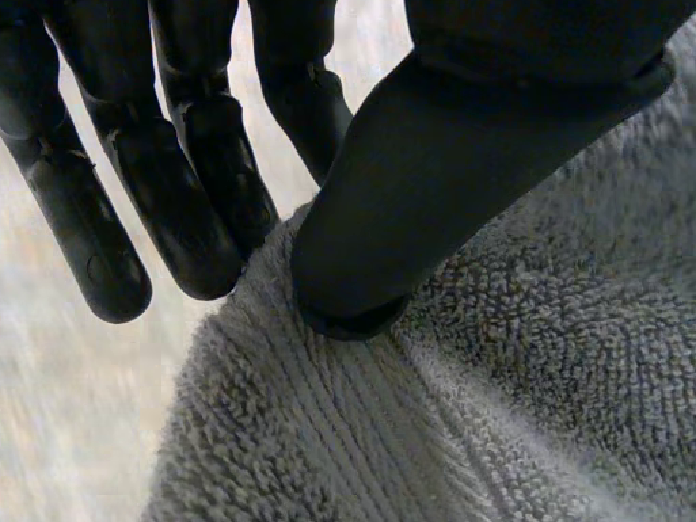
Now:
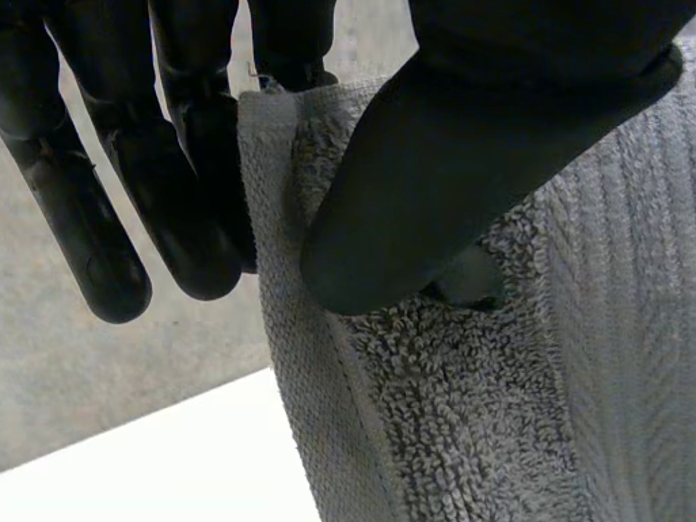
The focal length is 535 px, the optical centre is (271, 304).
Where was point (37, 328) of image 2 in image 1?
[111, 443]
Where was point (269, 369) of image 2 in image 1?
hidden
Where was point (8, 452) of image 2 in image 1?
out of view
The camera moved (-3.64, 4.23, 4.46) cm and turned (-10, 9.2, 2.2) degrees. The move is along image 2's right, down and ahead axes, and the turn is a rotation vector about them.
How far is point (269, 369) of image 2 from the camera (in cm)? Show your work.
Same point in image 1: hidden, so can't triangulate
Estimated depth ≈ 70.9 cm
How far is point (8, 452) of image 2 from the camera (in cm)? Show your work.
Same point in image 1: out of view, so can't triangulate
Estimated depth ≈ 62.8 cm
